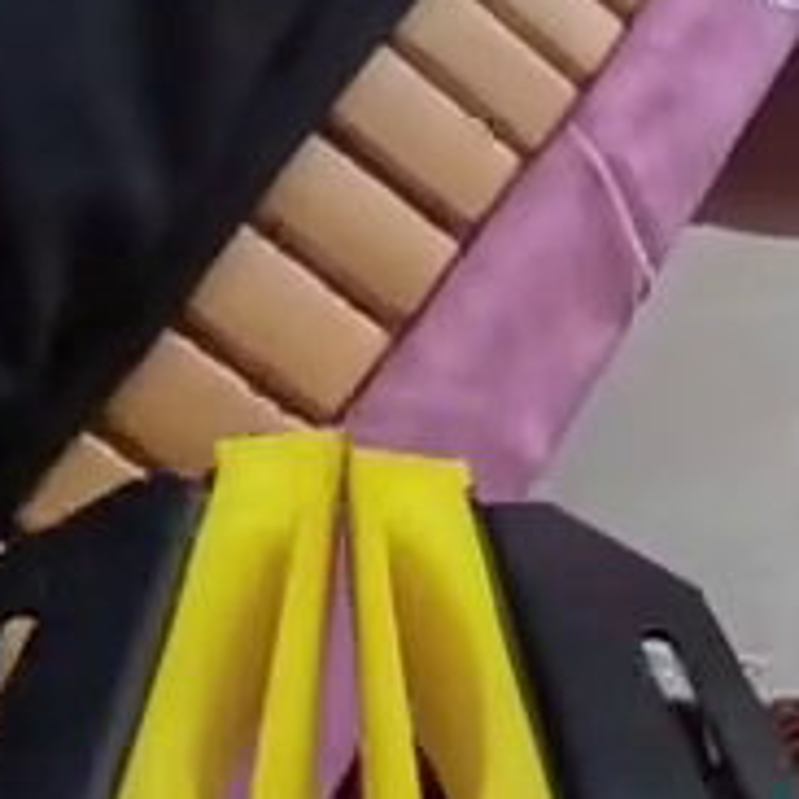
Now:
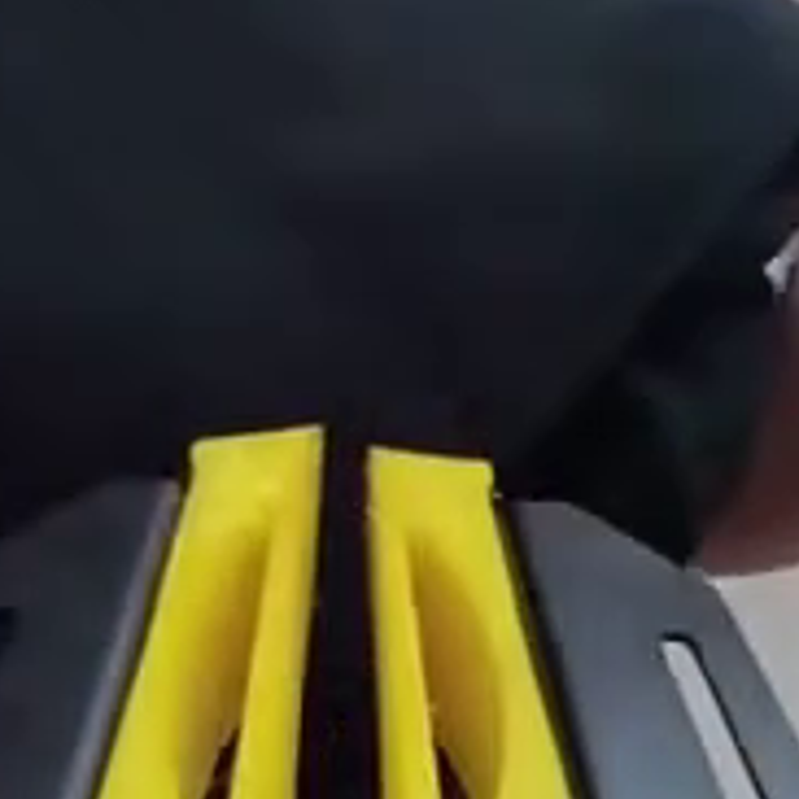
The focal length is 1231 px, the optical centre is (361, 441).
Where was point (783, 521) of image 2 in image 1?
out of view
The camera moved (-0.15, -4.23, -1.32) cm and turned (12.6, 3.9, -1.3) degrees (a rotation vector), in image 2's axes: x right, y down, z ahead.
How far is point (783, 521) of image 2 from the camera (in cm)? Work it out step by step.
In image 1: out of view, so can't triangulate
Depth ≈ 54.0 cm
